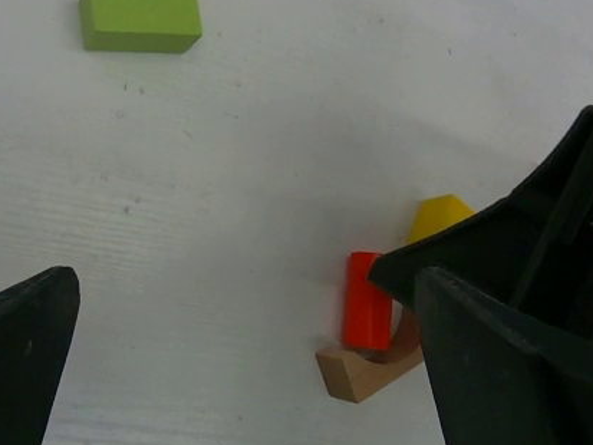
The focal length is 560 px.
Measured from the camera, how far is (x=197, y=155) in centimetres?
26.9

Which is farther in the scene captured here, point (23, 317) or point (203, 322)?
point (203, 322)

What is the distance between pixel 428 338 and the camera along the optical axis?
5.56 inches

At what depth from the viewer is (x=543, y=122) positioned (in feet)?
1.371

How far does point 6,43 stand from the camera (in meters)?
0.229

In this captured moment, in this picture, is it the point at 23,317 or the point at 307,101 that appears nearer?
the point at 23,317

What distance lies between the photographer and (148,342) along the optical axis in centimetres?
24.6

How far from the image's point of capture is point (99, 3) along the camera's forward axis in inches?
9.02

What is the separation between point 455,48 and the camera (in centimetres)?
37.6

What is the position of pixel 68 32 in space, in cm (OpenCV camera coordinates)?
(-10.2, -8.5, 24.3)

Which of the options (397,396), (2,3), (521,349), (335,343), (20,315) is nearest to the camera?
(521,349)

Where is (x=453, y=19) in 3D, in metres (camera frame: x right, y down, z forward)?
(0.105, -0.136, 0.377)

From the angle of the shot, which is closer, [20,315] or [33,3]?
[20,315]

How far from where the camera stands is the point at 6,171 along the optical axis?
0.223 metres

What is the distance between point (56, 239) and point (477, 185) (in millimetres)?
263

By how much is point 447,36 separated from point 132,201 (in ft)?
0.789

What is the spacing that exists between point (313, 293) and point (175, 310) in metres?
0.076

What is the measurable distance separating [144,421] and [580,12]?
448 mm

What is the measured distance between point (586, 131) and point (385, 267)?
0.104 meters

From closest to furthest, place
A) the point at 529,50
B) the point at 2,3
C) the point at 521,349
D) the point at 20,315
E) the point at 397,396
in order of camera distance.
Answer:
the point at 521,349 < the point at 20,315 < the point at 2,3 < the point at 397,396 < the point at 529,50

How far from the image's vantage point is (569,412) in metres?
0.075

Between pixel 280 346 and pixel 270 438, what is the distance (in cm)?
4.4

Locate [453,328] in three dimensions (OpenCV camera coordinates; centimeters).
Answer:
(3.3, 2.3, 12.1)
